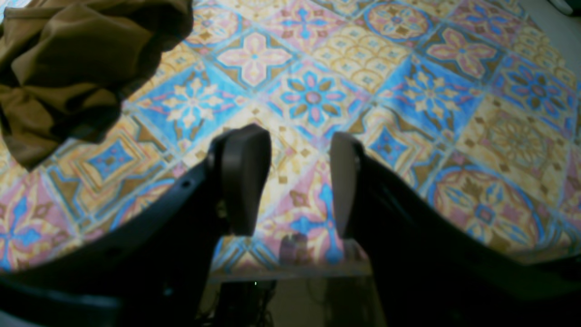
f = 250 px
[request] what is distance of the spot at pixel column 488, row 192 to the camera
Answer in m.
[reply] 0.203
[request] I'd like the distance from the camera to the spot at pixel column 499, row 42. Answer in m.
[reply] 0.298
[request] Is the spot at pixel column 266, row 44 less than 0.4m out from the lens? Reply YES or NO.
[reply] YES
[request] What's the distance to the spot at pixel column 269, row 205 from the camera position (m)?
[reply] 0.192
[request] Give me the depth of the spot at pixel column 487, row 267. Answer in m.
[reply] 0.051
[request] Please estimate how far the spot at pixel column 487, row 267 lies from the spot at pixel column 269, row 205. Answer in m.
[reply] 0.153
